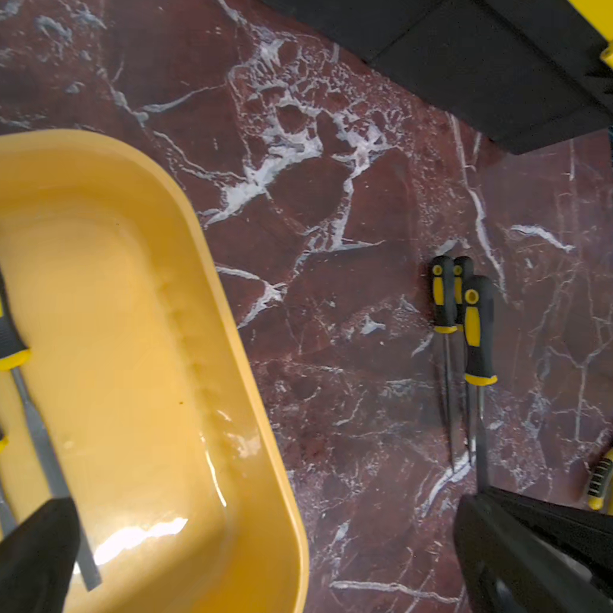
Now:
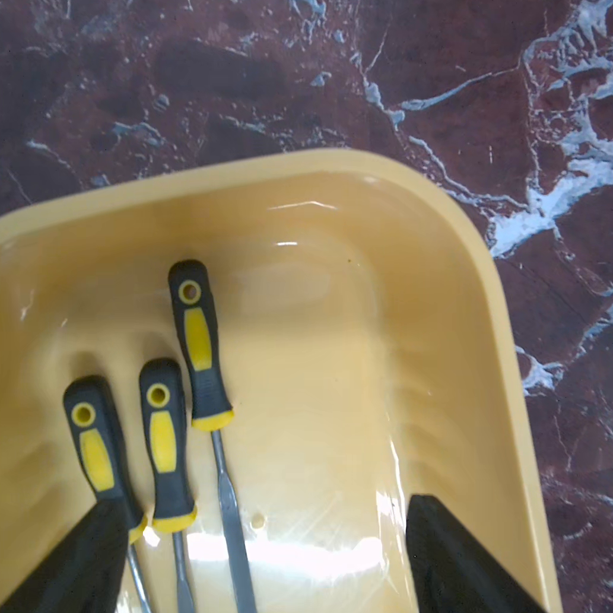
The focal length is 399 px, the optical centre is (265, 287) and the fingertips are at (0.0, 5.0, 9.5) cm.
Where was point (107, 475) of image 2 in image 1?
out of view
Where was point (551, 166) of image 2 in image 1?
[258, 151]
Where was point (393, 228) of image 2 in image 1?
[133, 192]
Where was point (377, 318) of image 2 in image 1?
[145, 263]
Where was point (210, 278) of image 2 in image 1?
out of view
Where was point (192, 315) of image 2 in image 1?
out of view
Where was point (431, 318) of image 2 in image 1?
[173, 256]
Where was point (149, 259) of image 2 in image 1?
out of view
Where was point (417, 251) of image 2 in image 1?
[150, 204]
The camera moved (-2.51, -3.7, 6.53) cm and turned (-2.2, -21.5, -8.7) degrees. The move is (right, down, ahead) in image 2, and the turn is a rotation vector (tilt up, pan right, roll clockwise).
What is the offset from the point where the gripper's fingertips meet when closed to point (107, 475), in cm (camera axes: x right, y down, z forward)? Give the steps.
Match in image 1: out of view, so can't triangulate
Depth by eye ≈ 14.9 cm
Right of the camera ≈ -5.9 cm
Down from the camera ≈ 6.6 cm
Offset = (right, down, depth) − fingertips = (-5.9, 6.6, 14.9) − (0.0, 5.0, 9.5) = (-5.9, 1.6, 5.4) cm
Between the fingers? no
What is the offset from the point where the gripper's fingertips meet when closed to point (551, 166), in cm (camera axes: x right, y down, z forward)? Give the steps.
Match in image 1: (258, 151)
Lens distortion: small
Without the rotation = (258, 151) rotated by (2.2, 21.5, 8.7) degrees = (439, 135)
Disparity in x = 439 − 551 = -112 px
Pixels from centre = 439 − 265 = 174 px
Depth = (focal length × move right − pixels from centre × move ahead) / disparity = (399 × (-2.51) − 174 × 6.53) / (-112) = (-1001.49 − 1136.22) / (-112) = -2137.71 / (-112) = 19.1 cm
Right of the camera ≈ 13.7 cm
Down from the camera ≈ -5.4 cm
Offset = (right, down, depth) − fingertips = (13.7, -5.4, 19.1) − (0.0, 5.0, 9.5) = (13.7, -10.4, 9.6) cm
Between the fingers? no
